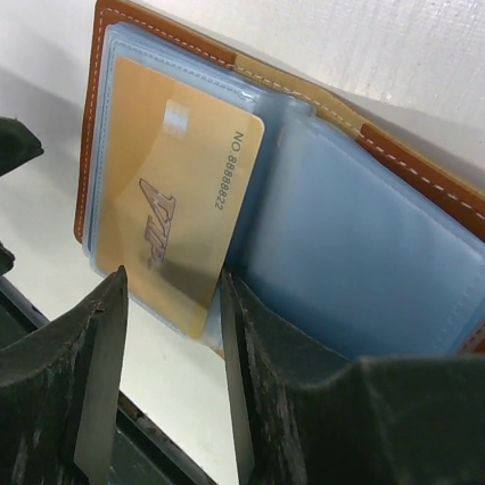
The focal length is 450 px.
Question: Someone behind the camera is looking at the wallet. Which way should they turn their head to see the tan-gold credit card at (x=182, y=147), right or left?
Answer: left

Question: If the tan-gold credit card at (x=182, y=147) started tipping sideways toward the wallet, which side of the tan-gold credit card at (x=182, y=147), left or right as the camera sees it, would need a brace?
Answer: right

